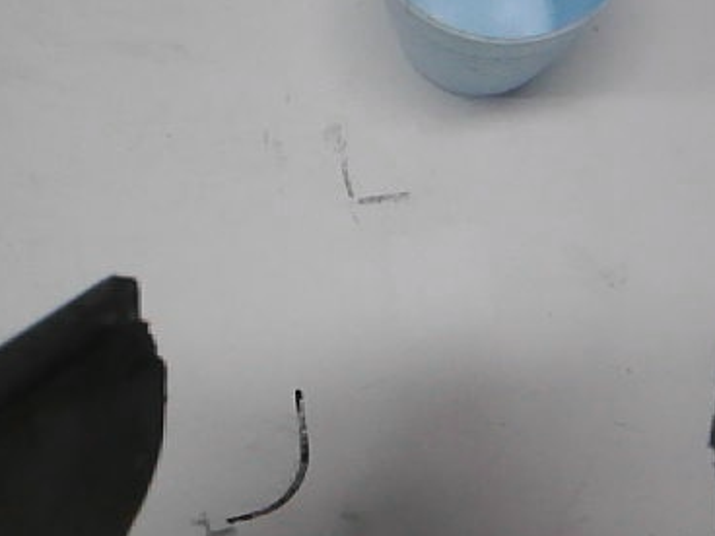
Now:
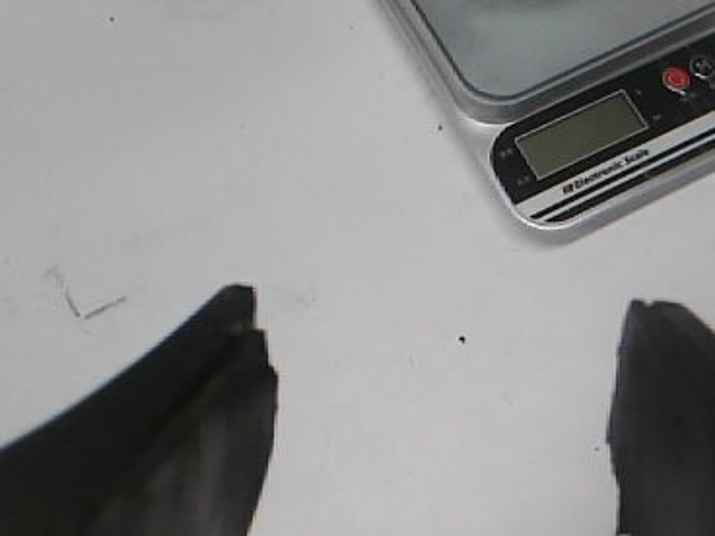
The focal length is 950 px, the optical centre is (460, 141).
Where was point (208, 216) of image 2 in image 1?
[527, 130]
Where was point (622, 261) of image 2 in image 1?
out of view
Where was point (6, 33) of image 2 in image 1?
out of view
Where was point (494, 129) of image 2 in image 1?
out of view
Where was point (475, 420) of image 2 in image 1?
out of view
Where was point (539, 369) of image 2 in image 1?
out of view
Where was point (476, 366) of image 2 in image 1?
out of view
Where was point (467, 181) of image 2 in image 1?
out of view
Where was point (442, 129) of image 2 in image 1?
out of view
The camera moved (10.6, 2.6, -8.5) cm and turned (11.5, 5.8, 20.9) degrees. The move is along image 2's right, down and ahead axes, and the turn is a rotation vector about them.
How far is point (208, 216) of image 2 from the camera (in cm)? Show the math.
Match in image 1: (527, 130)
Lens distortion: small
With the camera's turn undone = (527, 130) rotated by (-11.5, -5.8, -20.9) degrees = (459, 312)
Shift in x = 459 - 208 = 251 px
Pixels from centre = 459 - 460 = -1 px
Depth = (focal length * move right - pixels from centre * move ahead) / shift = (950 * 10.6 - (-1) * (-8.5)) / 251 = (10070 - 8.5) / 251 = 10061.5 / 251 = 40.1 cm
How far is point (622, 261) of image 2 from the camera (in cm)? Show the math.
Match in image 1: out of view, so can't triangulate
Estimated depth: about 39.5 cm
